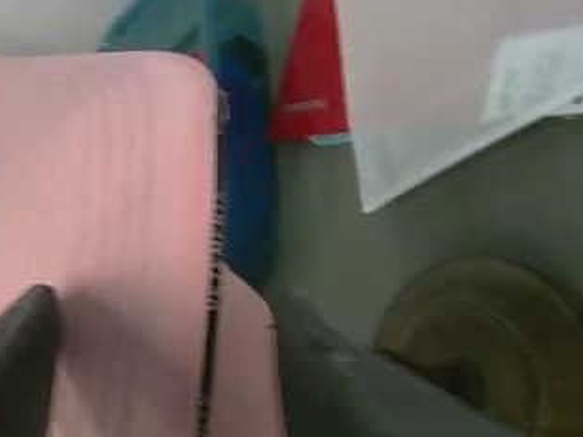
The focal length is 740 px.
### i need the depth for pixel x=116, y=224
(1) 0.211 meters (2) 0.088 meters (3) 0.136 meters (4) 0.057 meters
3

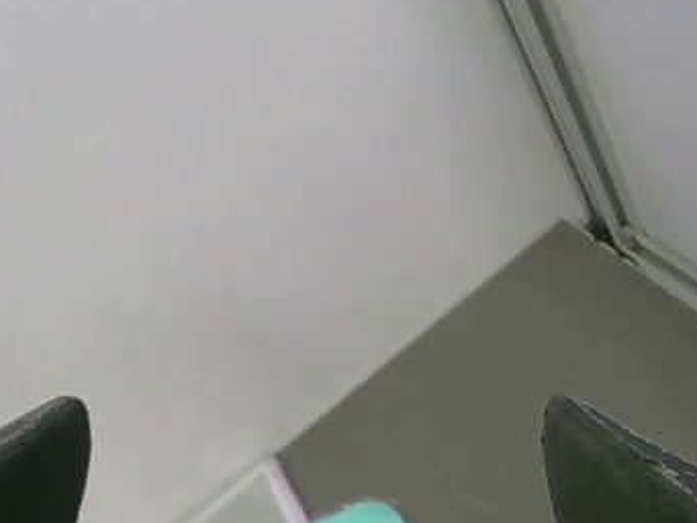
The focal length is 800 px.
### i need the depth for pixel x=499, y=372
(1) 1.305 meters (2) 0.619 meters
2

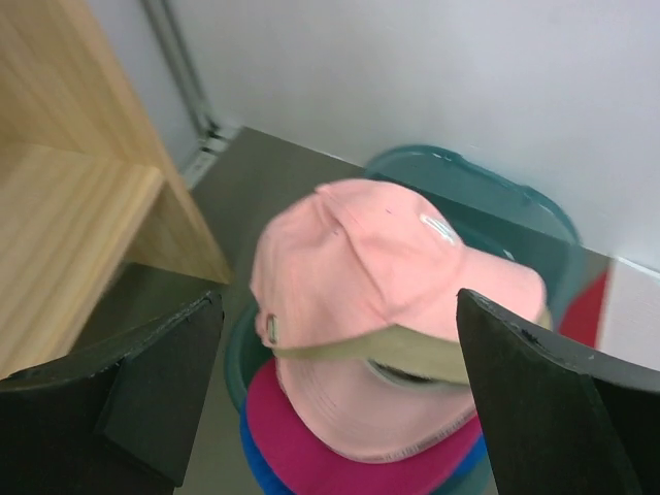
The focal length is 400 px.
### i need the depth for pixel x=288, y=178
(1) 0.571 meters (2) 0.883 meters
1

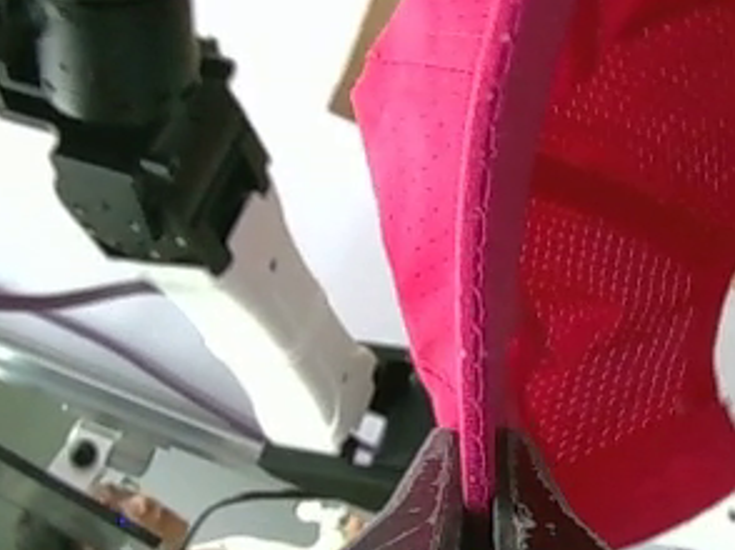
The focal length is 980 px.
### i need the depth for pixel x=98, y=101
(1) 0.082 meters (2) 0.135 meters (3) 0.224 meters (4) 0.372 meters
4

